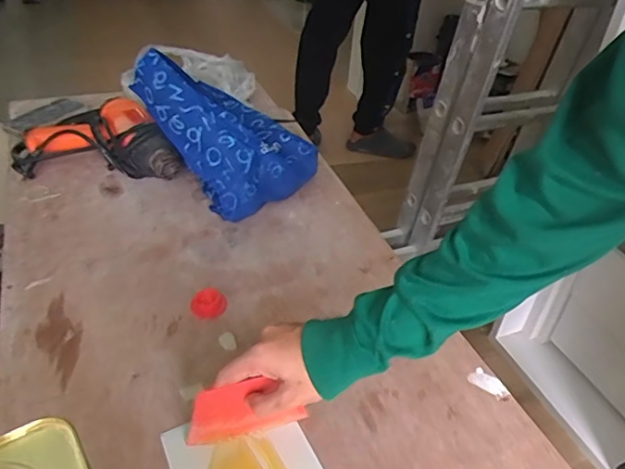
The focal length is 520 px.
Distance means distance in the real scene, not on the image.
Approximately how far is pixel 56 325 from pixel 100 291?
6.9 cm

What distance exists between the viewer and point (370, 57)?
68.03 inches

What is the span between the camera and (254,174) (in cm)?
74.8

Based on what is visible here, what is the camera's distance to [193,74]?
3.525 feet

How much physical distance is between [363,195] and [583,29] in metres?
0.823

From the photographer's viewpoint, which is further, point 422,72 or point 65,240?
point 422,72

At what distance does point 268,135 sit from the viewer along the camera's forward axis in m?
0.840

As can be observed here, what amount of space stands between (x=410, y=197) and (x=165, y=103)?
0.754 meters

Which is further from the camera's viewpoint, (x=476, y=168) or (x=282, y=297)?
(x=476, y=168)

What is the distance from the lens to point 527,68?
1.724 meters

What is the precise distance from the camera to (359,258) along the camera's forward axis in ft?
2.385

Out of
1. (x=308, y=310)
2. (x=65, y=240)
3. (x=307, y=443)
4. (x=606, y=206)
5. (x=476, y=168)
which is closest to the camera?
(x=606, y=206)

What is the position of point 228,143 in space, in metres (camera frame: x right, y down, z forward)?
(-0.119, -0.129, 0.745)

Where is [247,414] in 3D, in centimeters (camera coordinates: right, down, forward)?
(-6.1, 16.9, 49.4)

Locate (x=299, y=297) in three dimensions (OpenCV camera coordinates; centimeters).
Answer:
(-1.6, 7.9, 66.3)

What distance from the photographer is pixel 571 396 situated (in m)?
1.113

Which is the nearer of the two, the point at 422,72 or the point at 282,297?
the point at 282,297

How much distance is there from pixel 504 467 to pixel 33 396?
463mm

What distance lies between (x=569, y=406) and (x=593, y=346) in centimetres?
14.7

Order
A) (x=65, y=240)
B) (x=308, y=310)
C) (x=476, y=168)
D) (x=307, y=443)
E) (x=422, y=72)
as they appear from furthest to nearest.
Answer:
(x=422, y=72) > (x=476, y=168) > (x=65, y=240) > (x=308, y=310) > (x=307, y=443)

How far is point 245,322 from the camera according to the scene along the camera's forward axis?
628mm

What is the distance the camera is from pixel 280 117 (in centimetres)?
103.1

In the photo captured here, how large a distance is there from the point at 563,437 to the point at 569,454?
3.8 centimetres
